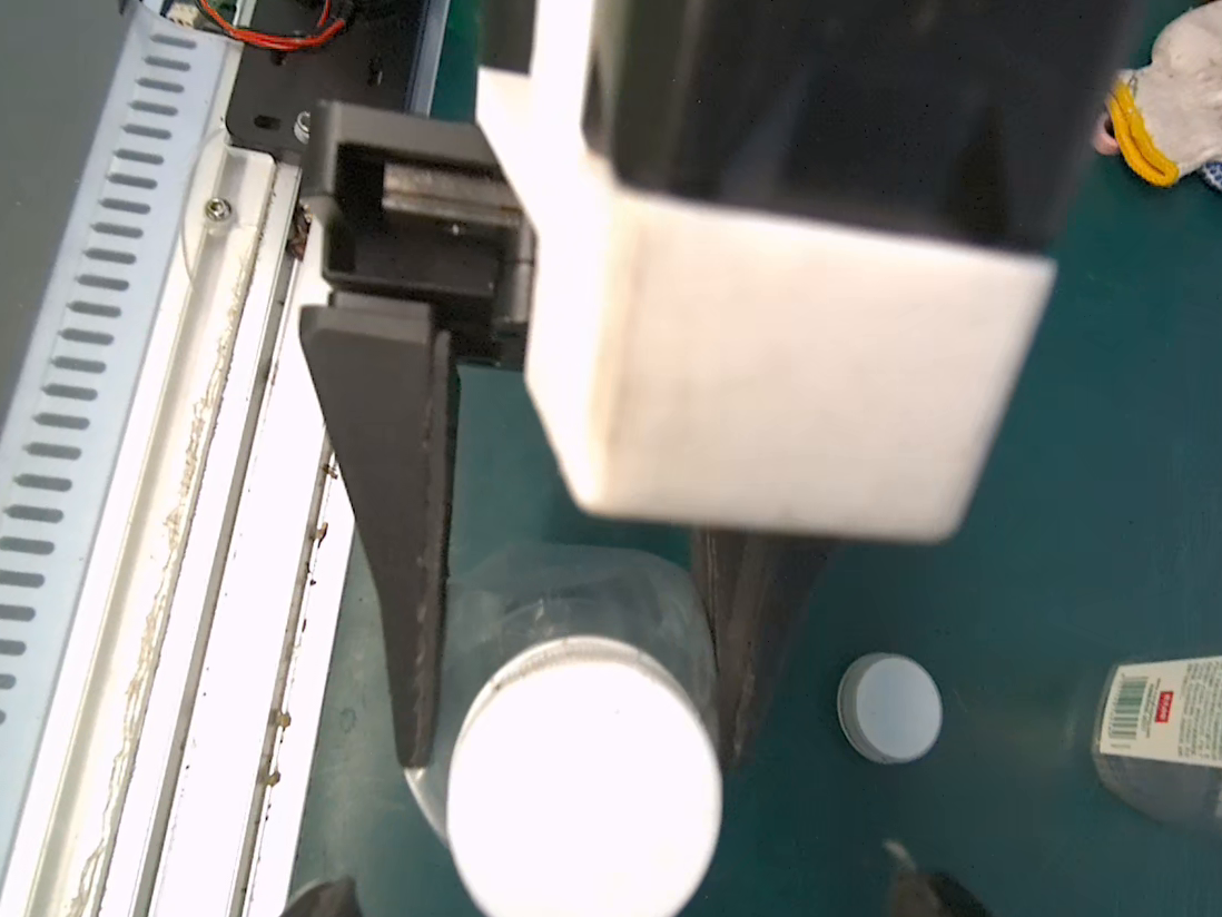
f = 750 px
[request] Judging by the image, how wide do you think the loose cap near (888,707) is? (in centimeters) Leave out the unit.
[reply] 4.5
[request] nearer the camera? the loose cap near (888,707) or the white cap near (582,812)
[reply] white cap
